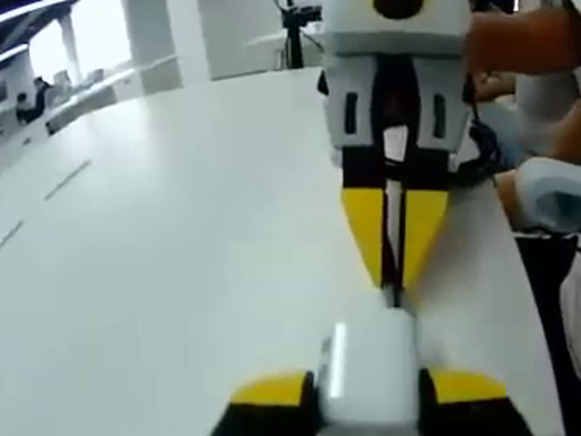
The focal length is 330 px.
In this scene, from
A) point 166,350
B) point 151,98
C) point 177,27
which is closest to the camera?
point 166,350

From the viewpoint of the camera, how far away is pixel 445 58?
6.10 inches

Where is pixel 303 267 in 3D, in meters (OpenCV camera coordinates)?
(0.007, 0.029, 0.194)

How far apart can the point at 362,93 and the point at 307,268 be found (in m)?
0.104

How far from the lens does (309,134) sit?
364 millimetres

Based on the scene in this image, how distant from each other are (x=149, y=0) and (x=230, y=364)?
4.707 m

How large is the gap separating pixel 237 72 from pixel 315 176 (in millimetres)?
5096

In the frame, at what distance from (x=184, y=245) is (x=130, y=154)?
293 millimetres

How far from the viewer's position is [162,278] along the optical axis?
0.212 metres

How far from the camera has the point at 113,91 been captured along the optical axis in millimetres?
2632

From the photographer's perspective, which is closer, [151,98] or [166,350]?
[166,350]

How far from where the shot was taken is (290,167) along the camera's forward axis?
30.3 cm

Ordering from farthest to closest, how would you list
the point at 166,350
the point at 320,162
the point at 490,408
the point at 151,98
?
the point at 151,98 > the point at 320,162 > the point at 166,350 > the point at 490,408

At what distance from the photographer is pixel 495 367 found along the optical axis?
0.370ft

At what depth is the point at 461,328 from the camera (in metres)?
0.135

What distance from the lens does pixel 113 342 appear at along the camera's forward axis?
0.564 feet

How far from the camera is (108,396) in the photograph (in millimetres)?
142

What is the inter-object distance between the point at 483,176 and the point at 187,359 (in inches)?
9.77

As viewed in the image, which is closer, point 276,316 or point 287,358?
point 287,358

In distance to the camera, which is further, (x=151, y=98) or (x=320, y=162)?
(x=151, y=98)

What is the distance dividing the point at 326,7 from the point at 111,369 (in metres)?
0.226

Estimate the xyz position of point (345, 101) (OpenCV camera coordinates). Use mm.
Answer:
(28, -63, 168)

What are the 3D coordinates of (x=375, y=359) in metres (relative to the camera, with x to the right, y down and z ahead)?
(0.026, 0.047, 0.099)
